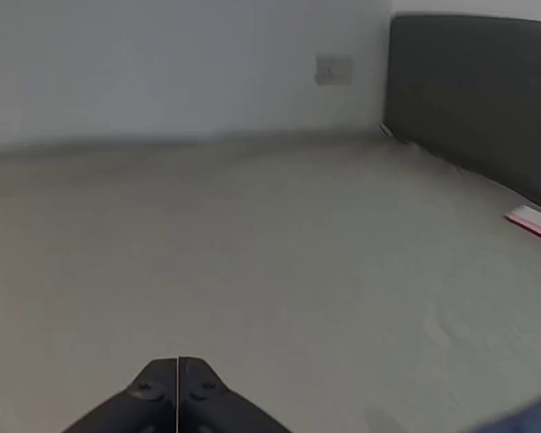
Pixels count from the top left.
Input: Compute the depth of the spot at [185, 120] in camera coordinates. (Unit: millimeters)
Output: 1333 mm.
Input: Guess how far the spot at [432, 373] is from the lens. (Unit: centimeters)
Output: 48.1 cm.
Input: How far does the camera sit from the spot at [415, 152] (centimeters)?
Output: 140.4 cm.
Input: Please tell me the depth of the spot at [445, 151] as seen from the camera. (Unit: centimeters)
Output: 135.4 cm.
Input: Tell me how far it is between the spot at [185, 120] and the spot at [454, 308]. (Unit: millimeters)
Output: 1062 mm.
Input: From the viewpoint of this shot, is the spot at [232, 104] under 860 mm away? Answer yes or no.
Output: No.
